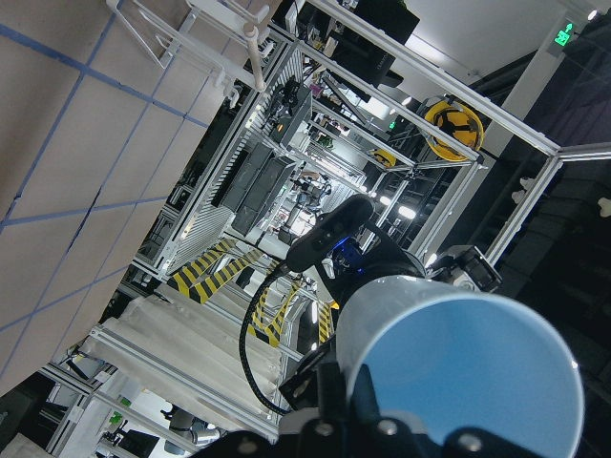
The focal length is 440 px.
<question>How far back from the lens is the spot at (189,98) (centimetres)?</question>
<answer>101.6 centimetres</answer>
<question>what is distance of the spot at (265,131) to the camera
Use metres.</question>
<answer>2.117 metres</answer>
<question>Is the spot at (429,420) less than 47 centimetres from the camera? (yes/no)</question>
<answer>yes</answer>
